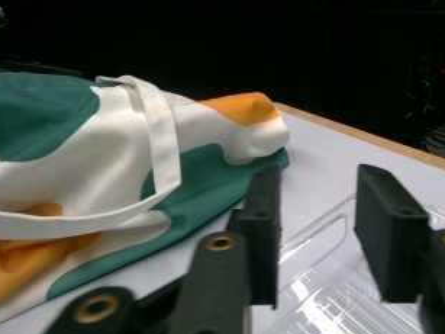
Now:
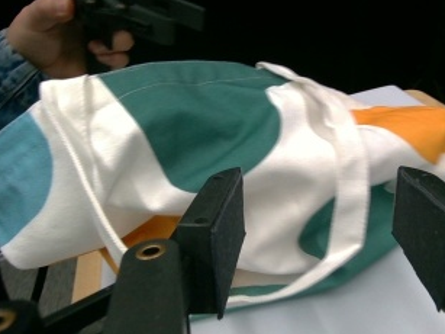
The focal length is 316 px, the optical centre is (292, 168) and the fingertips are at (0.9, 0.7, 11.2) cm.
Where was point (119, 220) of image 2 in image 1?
out of view
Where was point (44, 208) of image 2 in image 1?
out of view
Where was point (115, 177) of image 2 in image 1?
out of view
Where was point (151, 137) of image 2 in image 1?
out of view
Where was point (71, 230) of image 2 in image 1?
out of view
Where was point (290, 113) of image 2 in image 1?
[110, 98]
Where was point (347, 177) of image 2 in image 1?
[157, 132]
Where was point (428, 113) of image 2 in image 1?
[242, 95]
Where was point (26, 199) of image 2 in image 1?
out of view
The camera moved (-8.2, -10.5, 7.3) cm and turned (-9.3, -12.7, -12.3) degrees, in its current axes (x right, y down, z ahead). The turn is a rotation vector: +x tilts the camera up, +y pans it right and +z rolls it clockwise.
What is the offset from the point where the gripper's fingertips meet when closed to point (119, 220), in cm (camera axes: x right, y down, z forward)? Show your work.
In image 1: out of view, so can't triangulate
Depth by eye ≈ 21.7 cm
Right of the camera = (x - centre x) × depth / focal length = (119 - 292) × 21.7 / 316 = -11.9 cm
Down from the camera = (y - centre y) × depth / focal length = (220 - 168) × 21.7 / 316 = 3.6 cm
Offset = (right, down, depth) - fingertips = (-11.9, 3.6, 21.7) - (0.9, 0.7, 11.2) = (-12.8, 2.9, 10.5) cm
Would closing now pinch that exact spot? no
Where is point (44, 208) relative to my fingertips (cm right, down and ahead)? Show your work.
In image 1: out of view, so can't triangulate
Depth by eye ≈ 20.4 cm
Right of the camera ≈ -16.2 cm
Down from the camera ≈ 2.6 cm
Offset = (right, down, depth) - fingertips = (-16.2, 2.6, 20.4) - (0.9, 0.7, 11.2) = (-17.1, 1.9, 9.2) cm
Would closing now pinch that exact spot? no
